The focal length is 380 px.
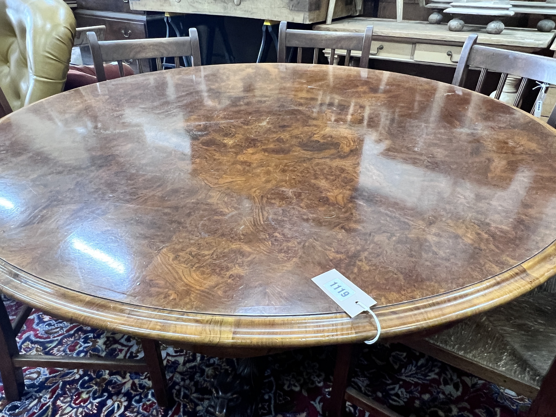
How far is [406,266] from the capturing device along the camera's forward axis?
1.76 feet

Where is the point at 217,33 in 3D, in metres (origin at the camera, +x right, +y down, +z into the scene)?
(-0.55, -1.59, 3.41)

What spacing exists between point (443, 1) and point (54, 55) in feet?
7.34

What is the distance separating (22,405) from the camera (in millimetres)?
1072

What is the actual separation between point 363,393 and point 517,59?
3.82ft

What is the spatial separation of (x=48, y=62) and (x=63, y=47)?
10 cm

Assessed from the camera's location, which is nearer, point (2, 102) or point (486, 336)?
point (486, 336)

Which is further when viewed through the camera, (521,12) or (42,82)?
(521,12)

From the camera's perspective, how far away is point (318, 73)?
1.50 m

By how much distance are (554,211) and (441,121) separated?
0.46m

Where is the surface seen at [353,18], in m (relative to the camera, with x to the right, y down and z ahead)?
(0.54, -1.35, 2.68)

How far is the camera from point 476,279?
52 cm

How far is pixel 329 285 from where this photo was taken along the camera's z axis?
0.50 metres

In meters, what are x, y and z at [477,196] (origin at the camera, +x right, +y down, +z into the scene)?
(0.37, -0.02, 0.70)

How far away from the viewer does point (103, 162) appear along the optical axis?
0.81 metres

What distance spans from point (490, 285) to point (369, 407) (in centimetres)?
51

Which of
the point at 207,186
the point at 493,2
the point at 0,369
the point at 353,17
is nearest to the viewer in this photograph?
the point at 207,186

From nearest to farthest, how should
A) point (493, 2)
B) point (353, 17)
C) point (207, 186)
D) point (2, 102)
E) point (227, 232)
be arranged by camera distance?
point (227, 232) < point (207, 186) < point (2, 102) < point (493, 2) < point (353, 17)

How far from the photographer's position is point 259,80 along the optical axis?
4.63 feet

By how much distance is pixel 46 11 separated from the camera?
1.67 m

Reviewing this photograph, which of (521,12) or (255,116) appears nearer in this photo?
(255,116)

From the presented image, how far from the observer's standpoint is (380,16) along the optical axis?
2.73 m

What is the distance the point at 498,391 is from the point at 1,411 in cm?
143
